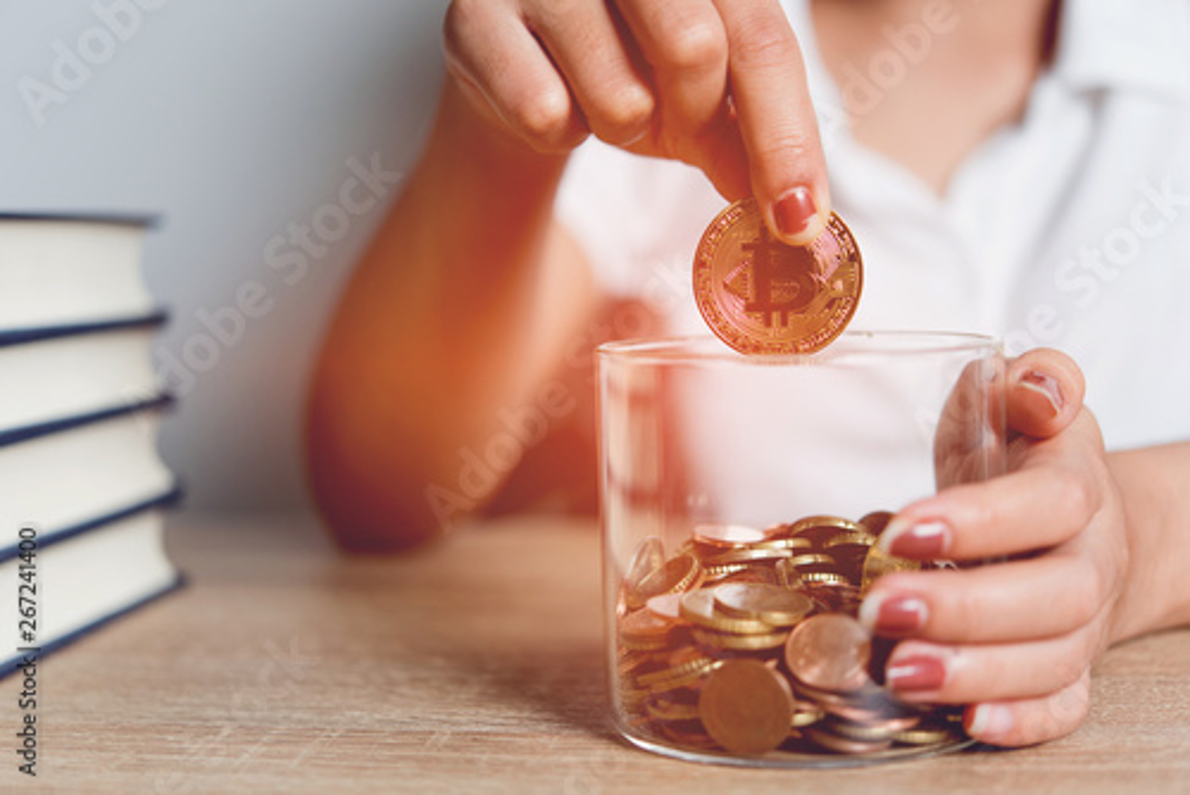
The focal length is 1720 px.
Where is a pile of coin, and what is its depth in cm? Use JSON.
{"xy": [765, 646], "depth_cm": 37.9}
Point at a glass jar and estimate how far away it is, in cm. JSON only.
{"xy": [774, 536], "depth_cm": 41.2}
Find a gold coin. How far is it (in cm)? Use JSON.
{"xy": [777, 284], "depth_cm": 42.6}
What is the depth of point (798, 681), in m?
0.377
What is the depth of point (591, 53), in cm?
41.6
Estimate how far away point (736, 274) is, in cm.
42.6
